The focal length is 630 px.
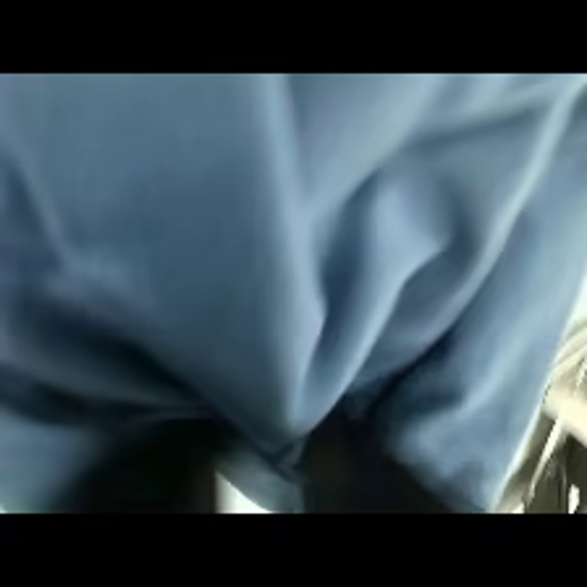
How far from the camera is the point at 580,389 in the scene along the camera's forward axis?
418 millimetres

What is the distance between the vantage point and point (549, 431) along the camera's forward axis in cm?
44.5

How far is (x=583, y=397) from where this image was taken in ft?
1.35
